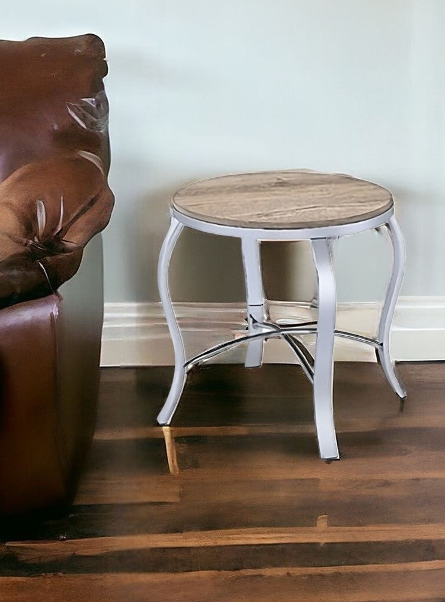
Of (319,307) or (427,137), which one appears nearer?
(319,307)

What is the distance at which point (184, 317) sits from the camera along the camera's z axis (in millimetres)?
2260

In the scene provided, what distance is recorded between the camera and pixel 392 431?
1917mm

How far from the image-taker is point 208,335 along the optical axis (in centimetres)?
226

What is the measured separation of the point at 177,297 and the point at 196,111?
0.48 metres

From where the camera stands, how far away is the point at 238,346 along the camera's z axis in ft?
7.35

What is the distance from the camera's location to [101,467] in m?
1.77

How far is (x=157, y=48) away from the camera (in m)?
2.08

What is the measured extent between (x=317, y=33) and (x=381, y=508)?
1.12m

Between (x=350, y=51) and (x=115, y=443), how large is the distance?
1075 mm

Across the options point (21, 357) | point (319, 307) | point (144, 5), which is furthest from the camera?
point (144, 5)

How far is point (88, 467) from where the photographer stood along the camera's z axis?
1.76 metres

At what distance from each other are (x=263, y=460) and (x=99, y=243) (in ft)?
1.89

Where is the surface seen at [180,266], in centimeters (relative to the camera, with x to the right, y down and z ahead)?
(-11, -9, 223)

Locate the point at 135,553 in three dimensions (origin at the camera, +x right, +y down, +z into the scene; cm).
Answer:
(-15, 44, 151)

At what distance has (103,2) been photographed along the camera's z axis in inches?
80.5

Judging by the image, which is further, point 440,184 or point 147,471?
point 440,184

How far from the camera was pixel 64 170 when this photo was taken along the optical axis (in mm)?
1623

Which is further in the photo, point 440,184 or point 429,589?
point 440,184

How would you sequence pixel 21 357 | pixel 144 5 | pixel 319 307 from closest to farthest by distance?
pixel 21 357 → pixel 319 307 → pixel 144 5

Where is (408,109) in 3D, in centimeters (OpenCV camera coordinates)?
(45, -47, 213)

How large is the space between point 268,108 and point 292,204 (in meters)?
0.44

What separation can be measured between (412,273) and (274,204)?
2.00 feet
